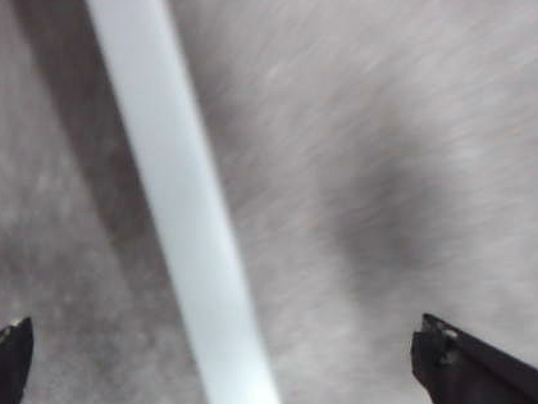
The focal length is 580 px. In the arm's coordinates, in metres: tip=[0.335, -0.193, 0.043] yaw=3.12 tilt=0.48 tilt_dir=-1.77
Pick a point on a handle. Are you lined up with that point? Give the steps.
Handle: pixel (185, 231)
Going straight down, the gripper lands at: (216, 326)
Gap right in the image ≈ -0.009 m
Gap up in the image ≈ 0.027 m
Image right, in the arm's axes = (cos(yaw), sin(yaw)) = (cos(3.12), sin(3.12)) = (-1.000, 0.022)
Image up, in the arm's axes = (-sin(yaw), cos(yaw)) = (-0.022, -1.000)
Move = gap right × image right + gap up × image up = -0.009 × (-1.000, 0.022) + 0.027 × (-0.022, -1.000) = (0.008, -0.027) m
Target = tip + move = (0.335, -0.193) + (0.008, -0.027) = (0.343, -0.220) m
Distance to move = √(0.008² + (-0.027)²) = 0.028 m
Lined up (within 0.02 m)? 0.028 ≥ 0.02, so no
